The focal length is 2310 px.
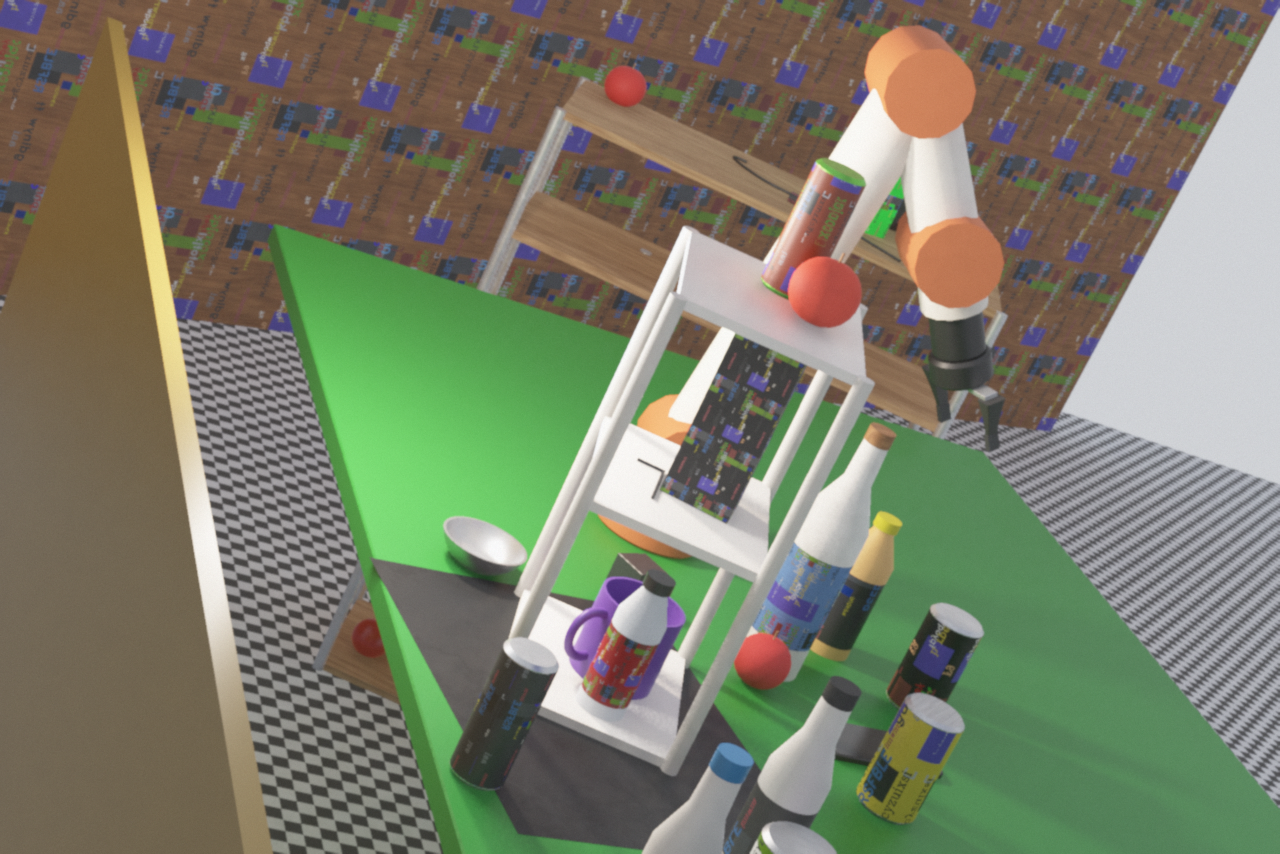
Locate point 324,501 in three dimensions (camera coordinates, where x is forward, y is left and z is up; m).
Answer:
(4.617, 0.632, -0.149)

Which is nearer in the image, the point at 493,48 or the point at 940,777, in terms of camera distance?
the point at 940,777

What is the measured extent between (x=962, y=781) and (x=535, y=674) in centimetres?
68.5

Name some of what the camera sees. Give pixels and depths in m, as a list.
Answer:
- can (936, 655): 2.564 m

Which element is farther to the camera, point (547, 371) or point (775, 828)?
point (547, 371)

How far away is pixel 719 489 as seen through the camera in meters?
2.229

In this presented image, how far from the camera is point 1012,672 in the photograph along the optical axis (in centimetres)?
285.1

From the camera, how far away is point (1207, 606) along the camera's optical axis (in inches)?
254.47

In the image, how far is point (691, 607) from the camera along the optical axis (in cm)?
261.0

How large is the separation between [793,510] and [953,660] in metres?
0.516

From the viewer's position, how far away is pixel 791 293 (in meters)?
2.164

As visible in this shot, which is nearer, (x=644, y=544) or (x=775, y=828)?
(x=775, y=828)

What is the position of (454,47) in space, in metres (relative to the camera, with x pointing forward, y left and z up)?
(5.209, 0.419, 0.857)

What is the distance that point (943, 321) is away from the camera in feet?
8.705

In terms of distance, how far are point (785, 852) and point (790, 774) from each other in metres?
0.080

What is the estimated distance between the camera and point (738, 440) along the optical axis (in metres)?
2.212

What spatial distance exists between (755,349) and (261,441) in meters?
2.715

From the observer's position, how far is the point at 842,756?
94.86 inches
